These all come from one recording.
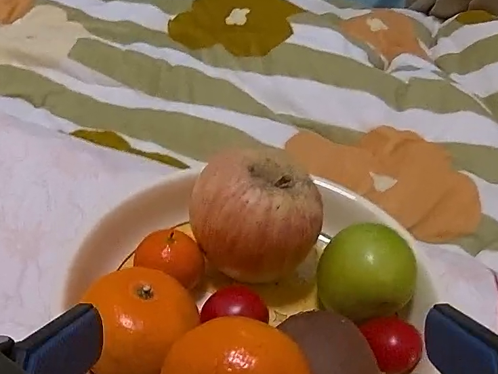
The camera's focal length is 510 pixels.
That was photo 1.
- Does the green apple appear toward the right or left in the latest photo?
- right
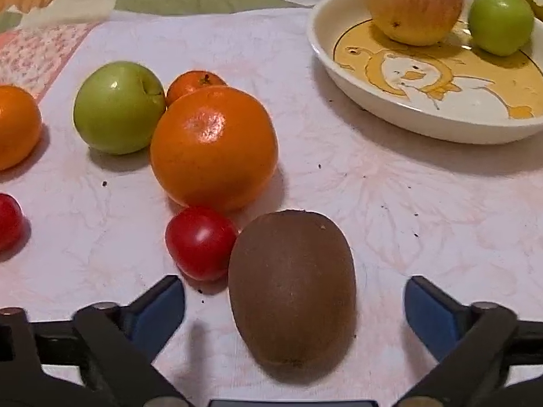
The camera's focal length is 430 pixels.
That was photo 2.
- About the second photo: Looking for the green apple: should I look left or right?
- left
